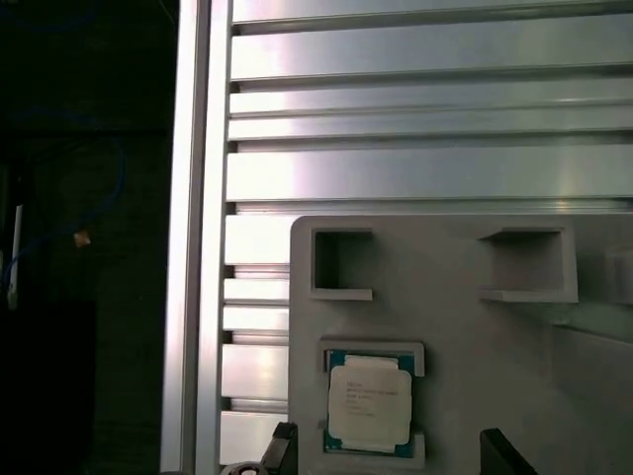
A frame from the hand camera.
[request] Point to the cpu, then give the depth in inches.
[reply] x=368, y=404, 8.6 inches
